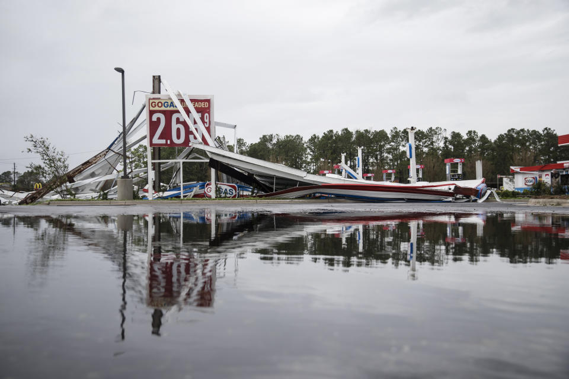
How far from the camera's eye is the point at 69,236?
25.2 ft

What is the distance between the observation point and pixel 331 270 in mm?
4461

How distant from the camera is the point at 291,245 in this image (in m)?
6.43

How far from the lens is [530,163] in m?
67.8

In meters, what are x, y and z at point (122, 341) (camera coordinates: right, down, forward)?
(-0.86, 0.81, 2.35)

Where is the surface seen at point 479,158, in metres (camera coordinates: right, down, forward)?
(32.96, -5.25, 74.75)

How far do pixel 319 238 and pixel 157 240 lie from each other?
259 cm

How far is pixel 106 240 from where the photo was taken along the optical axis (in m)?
7.05

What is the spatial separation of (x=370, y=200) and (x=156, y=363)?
2913 centimetres

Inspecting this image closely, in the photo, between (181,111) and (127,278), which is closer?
(127,278)

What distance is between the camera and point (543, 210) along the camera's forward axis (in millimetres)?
16531

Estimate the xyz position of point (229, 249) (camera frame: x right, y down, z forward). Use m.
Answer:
(-0.74, 0.81, 5.94)

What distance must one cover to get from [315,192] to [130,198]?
40.6ft

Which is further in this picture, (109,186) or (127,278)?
(109,186)

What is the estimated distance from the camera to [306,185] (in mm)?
33531

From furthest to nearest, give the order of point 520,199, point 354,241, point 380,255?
1. point 520,199
2. point 354,241
3. point 380,255

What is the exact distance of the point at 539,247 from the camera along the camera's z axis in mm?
6320

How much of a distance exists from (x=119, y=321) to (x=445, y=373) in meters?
1.87

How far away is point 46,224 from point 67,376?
989 centimetres

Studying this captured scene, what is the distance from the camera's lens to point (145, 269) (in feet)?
14.6

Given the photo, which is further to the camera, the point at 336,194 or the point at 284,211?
the point at 336,194

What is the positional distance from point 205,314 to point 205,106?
28.6m

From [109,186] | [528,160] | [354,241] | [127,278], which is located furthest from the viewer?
[528,160]
